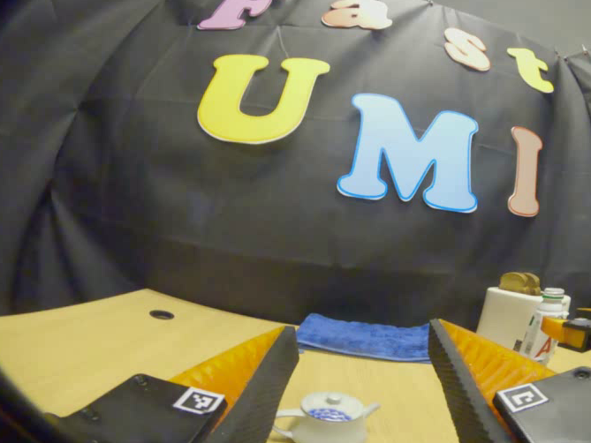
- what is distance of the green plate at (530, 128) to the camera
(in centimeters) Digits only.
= no green plate in this image
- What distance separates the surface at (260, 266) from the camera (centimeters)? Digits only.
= 68.8
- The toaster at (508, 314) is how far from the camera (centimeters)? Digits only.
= 49.3
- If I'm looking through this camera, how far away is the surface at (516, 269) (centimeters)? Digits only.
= 61.7
